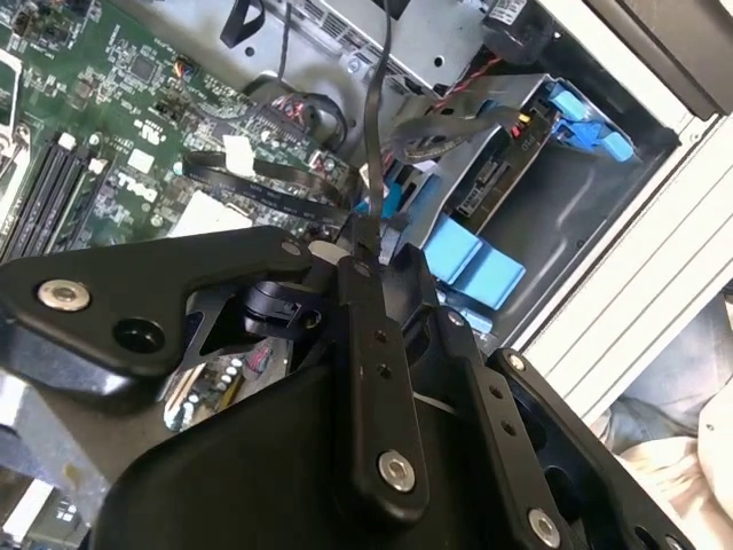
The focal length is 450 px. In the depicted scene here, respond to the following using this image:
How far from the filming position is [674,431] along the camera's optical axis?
72.1 cm

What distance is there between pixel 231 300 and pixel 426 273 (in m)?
0.063

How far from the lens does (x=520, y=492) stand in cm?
6.9

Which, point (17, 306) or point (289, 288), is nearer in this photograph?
point (17, 306)

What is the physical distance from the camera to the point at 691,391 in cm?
73.3

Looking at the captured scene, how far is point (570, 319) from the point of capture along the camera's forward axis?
0.435 meters

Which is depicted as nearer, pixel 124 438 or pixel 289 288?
pixel 124 438

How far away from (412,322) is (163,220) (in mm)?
252

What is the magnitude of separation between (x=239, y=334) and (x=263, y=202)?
8.7cm

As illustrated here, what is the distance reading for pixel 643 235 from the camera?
0.410 metres

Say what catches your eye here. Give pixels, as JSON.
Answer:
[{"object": "thin black disk wire", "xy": [376, 127]}]

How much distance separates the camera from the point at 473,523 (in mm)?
70

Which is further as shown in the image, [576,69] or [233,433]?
[576,69]

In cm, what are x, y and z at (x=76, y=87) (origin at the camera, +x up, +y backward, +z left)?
(11.6, -27.8, 18.0)

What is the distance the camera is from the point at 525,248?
25.8 centimetres

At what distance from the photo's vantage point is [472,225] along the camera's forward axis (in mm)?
214

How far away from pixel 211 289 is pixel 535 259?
0.660 ft

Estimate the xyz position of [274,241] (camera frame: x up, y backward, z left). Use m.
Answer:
(0.008, -0.109, 0.022)
